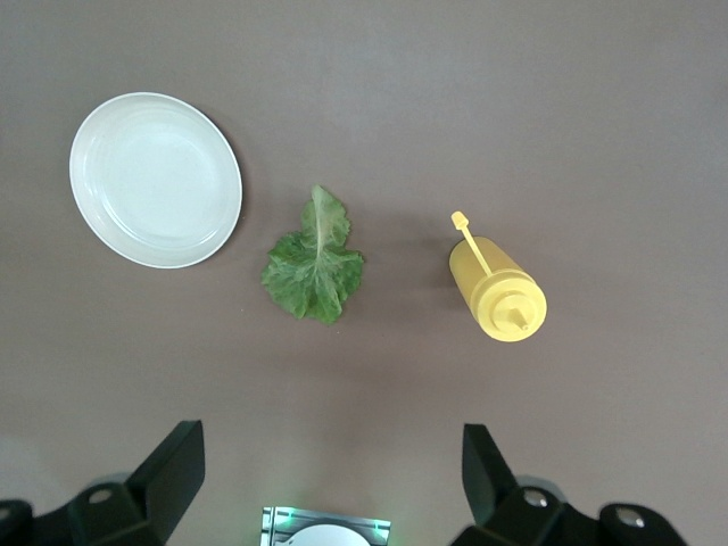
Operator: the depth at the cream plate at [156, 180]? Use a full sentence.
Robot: The z-distance from the camera to the cream plate at [156, 180] is 0.519 m.
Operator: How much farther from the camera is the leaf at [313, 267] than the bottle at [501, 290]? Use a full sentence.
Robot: Taking the bottle at [501, 290] as the reference, the leaf at [313, 267] is farther away by 0.149 m.
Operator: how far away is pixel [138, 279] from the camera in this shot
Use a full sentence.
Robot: Pixel [138, 279] is at a depth of 0.563 m.
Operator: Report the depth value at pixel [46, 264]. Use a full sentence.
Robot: The camera sees pixel [46, 264] at a depth of 0.560 m.
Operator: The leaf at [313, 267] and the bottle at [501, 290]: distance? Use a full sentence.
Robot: Going straight from the leaf at [313, 267] to the bottle at [501, 290] covers 0.235 m.
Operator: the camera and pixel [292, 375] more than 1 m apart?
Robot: No.
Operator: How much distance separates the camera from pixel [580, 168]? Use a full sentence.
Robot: Pixel [580, 168] sits 0.507 m from the camera.
